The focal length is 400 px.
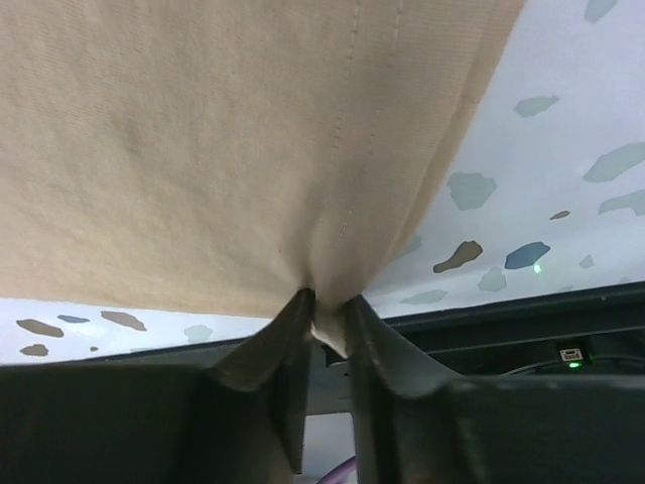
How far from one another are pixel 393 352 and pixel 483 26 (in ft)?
0.211

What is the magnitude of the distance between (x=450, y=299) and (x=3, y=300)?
6.81 inches

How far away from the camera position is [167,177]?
0.099 meters

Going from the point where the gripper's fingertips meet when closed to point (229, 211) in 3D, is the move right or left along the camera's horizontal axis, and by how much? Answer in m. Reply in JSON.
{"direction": "left", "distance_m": 0.026}

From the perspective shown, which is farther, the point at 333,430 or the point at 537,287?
the point at 333,430

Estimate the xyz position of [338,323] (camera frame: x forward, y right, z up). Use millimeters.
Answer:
(146, 3, -28)

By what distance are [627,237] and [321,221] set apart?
0.312 feet

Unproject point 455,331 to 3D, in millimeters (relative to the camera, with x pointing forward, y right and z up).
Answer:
(168, 53, -35)

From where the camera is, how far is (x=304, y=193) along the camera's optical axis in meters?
0.101

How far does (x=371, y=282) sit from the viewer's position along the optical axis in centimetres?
13.9

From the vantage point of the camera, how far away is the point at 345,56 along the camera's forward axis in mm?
74

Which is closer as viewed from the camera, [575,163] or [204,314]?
[575,163]

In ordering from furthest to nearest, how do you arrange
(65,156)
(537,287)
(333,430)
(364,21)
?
(333,430) > (537,287) > (65,156) > (364,21)

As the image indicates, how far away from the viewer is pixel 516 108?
0.084m

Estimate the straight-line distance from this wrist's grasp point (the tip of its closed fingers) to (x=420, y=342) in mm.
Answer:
49

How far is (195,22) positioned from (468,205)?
7.8 cm

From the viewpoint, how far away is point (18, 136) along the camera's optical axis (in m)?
0.089

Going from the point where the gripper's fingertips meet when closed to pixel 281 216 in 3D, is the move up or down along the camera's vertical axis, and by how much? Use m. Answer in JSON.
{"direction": "up", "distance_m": 0.027}

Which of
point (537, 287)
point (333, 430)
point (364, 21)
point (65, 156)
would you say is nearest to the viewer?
point (364, 21)

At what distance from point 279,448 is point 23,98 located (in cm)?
8.6

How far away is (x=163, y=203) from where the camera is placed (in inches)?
4.19

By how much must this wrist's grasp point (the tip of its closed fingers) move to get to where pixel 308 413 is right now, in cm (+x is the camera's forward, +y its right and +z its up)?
(10.7, -1.3, -8.9)

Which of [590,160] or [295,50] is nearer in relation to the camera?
[295,50]

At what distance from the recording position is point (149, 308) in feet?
0.508

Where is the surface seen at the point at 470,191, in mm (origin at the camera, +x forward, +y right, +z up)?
(104, 37, 15)

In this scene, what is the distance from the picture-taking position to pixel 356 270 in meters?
0.126

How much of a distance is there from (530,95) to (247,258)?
3.47 inches
